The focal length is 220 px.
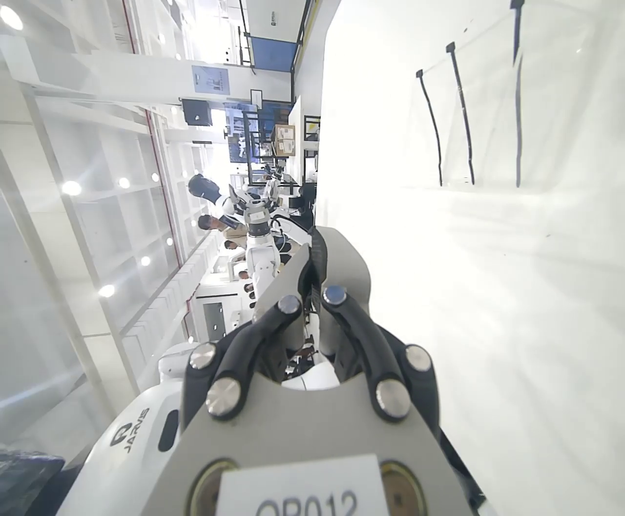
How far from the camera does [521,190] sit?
152 mm

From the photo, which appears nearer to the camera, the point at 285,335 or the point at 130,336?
the point at 285,335

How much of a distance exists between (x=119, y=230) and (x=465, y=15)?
17.324 ft

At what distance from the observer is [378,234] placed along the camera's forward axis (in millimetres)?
367

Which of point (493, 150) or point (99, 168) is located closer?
point (493, 150)

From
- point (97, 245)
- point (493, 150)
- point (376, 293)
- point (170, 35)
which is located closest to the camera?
point (493, 150)

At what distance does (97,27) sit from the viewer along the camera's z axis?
3.176 metres

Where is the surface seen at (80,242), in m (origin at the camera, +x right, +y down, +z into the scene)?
(-3.560, -0.001, 3.138)

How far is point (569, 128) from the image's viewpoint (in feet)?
0.409

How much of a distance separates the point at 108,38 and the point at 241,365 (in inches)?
223.86

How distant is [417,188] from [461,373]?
20.3cm

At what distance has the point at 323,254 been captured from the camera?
107 mm

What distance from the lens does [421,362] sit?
70 millimetres

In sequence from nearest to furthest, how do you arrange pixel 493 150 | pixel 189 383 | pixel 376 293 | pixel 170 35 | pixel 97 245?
pixel 189 383 < pixel 493 150 < pixel 376 293 < pixel 97 245 < pixel 170 35

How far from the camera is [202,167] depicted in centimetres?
510.8

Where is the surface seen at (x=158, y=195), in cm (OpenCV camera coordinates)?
(-361.3, -100.7, 465.5)

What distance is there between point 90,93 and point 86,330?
3.558 meters

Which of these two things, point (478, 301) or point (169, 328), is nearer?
point (478, 301)

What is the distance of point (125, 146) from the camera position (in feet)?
13.022

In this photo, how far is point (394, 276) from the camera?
32.8 cm

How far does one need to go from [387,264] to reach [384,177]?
0.444ft

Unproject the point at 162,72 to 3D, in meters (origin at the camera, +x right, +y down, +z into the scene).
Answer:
(-2.519, -2.617, 3.329)

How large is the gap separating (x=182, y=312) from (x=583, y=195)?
6.021 meters
